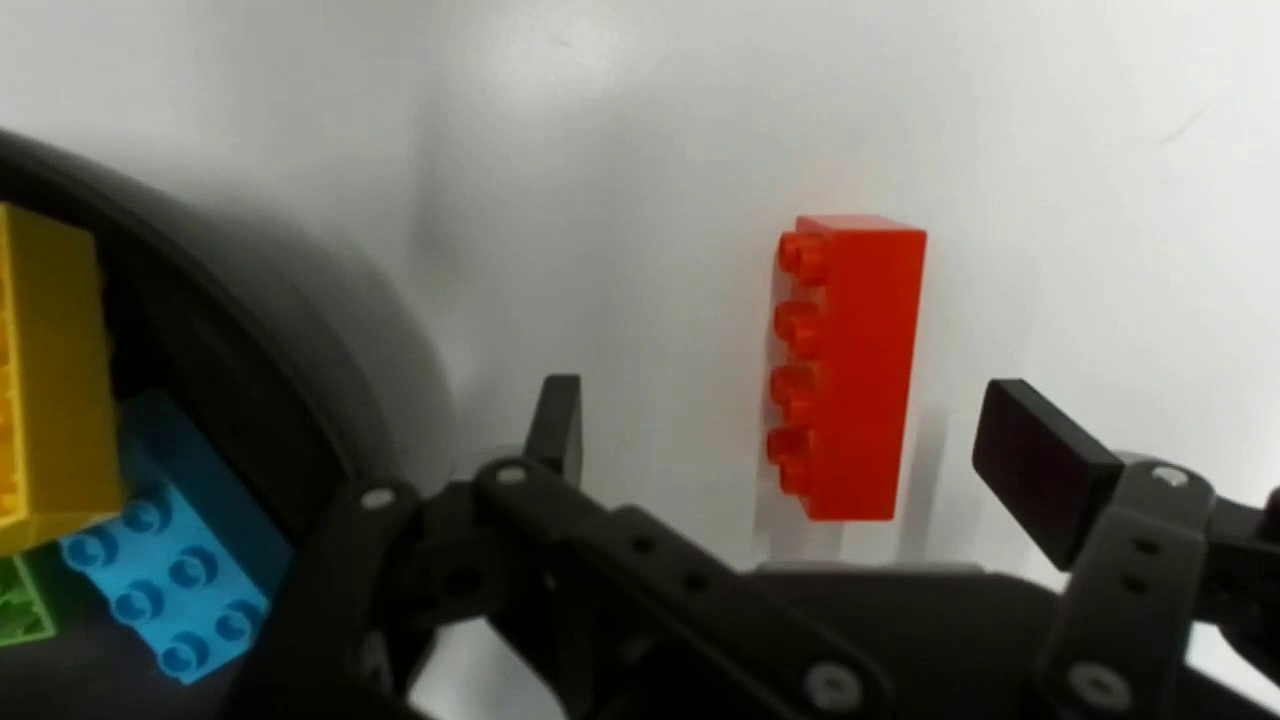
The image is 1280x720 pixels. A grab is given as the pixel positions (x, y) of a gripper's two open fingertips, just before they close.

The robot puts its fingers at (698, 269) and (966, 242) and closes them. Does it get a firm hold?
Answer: Yes

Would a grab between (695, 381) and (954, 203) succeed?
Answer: Yes

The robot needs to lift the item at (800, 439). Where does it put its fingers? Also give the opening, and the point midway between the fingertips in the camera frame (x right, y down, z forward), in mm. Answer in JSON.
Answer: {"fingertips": [[725, 354], [923, 355]], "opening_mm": 47, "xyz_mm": [43, -2, 174]}

